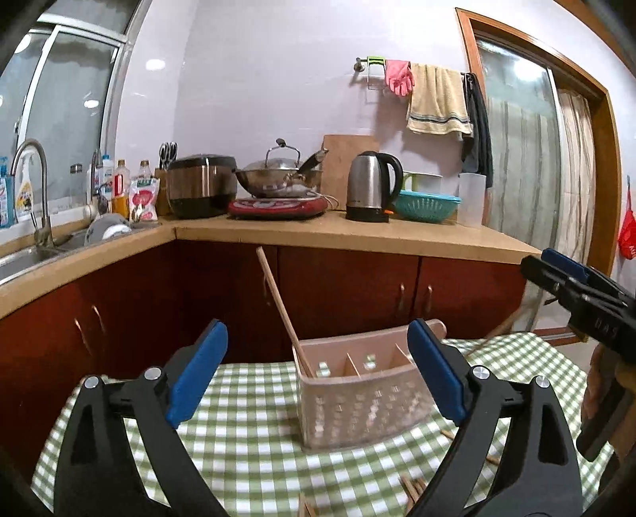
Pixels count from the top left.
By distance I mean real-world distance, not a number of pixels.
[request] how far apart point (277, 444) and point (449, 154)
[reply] Approximately 121.2 cm
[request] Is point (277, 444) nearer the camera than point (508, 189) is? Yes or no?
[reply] Yes
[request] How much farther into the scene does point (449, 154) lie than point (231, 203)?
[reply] Approximately 18.2 cm
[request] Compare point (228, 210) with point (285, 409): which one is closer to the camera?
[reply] Point (285, 409)
